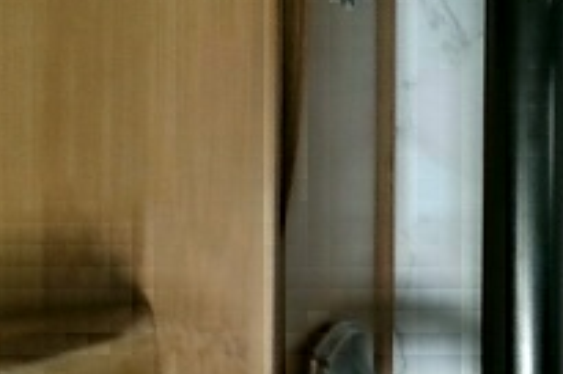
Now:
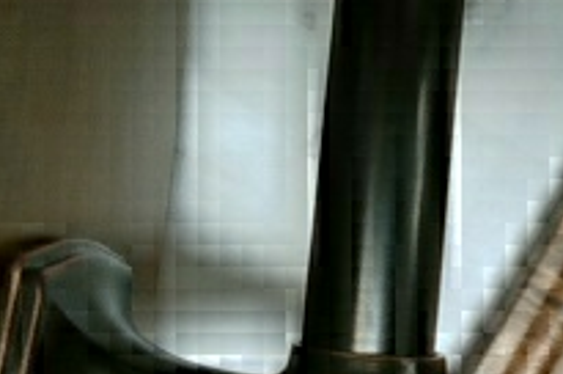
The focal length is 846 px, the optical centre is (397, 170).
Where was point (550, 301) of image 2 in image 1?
out of view
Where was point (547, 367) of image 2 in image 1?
out of view
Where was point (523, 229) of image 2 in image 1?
out of view
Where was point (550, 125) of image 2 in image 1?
out of view
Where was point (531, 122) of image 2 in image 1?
out of view
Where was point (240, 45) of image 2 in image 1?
[463, 137]
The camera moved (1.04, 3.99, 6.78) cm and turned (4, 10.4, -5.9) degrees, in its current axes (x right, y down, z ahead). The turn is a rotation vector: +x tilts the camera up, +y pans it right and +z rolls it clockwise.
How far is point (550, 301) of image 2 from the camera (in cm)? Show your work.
Same point in image 1: out of view, so can't triangulate
Depth by eye: about 19.5 cm
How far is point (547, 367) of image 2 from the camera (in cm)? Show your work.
Same point in image 1: out of view, so can't triangulate
Depth by eye: about 19.3 cm
